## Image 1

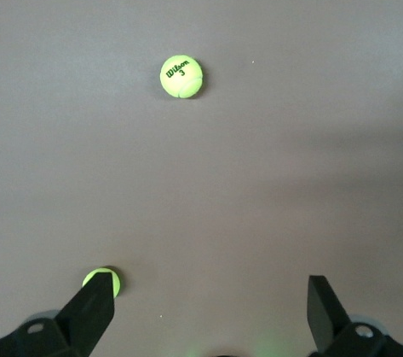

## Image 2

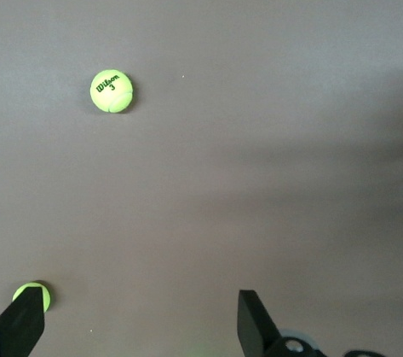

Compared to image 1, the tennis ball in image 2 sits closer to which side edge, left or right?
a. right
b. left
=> b. left
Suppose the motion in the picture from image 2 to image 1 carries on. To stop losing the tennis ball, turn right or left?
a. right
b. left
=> a. right
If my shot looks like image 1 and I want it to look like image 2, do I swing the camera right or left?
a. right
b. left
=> a. right
